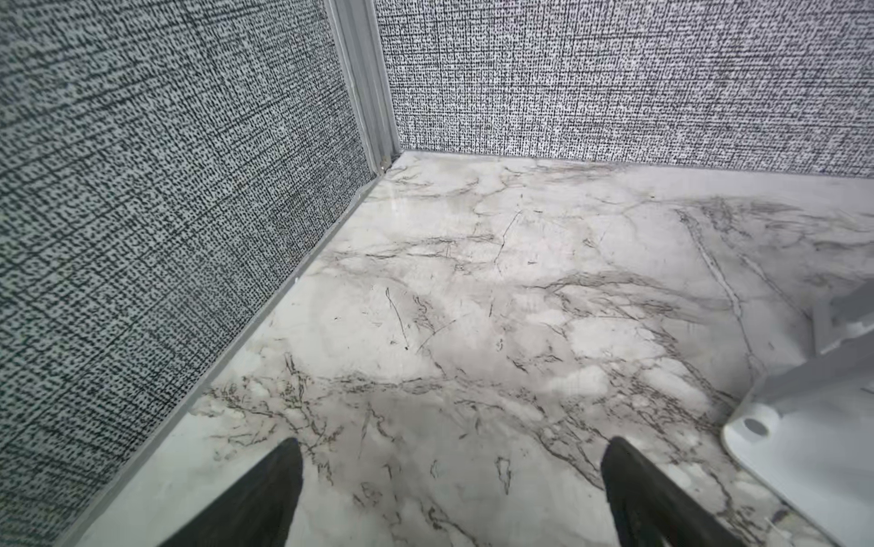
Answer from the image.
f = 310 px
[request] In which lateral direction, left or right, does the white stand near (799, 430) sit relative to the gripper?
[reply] Hmm, right.
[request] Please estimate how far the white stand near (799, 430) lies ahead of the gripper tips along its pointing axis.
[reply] 44 millimeters or so.
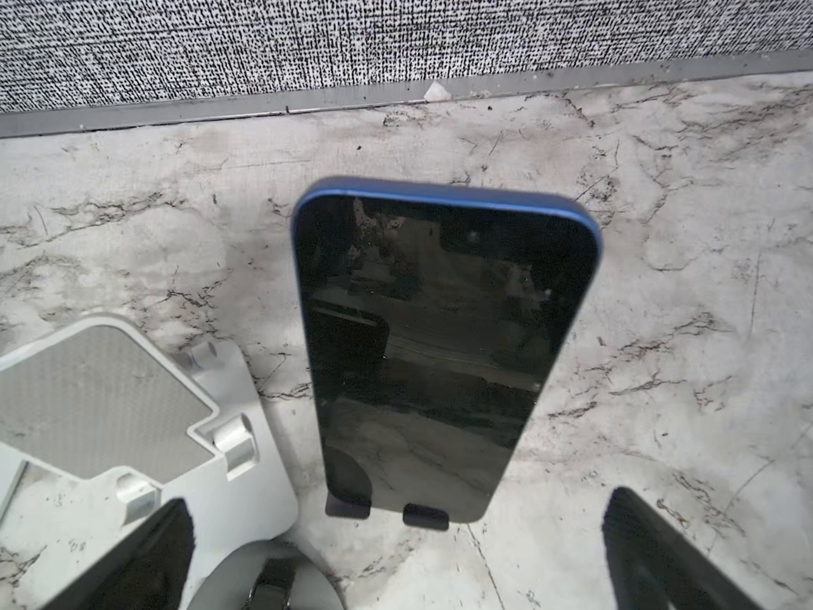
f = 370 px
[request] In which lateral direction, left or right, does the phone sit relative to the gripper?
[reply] Hmm, right.
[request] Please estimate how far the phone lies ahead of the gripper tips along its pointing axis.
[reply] 21 millimeters or so.
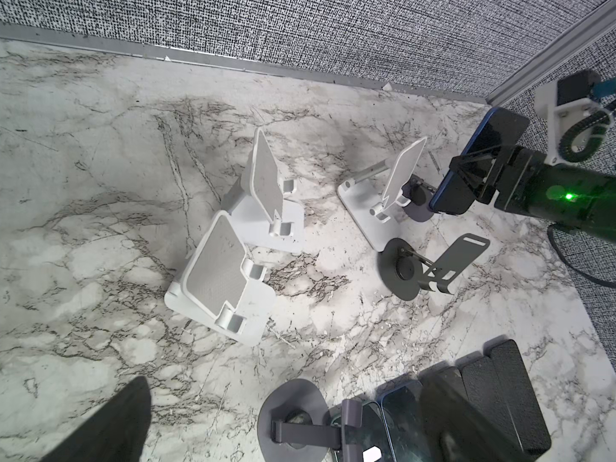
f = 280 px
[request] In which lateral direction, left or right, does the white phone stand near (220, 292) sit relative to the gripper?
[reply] Hmm, left.
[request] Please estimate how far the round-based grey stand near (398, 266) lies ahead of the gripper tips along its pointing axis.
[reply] 283 millimeters or so.
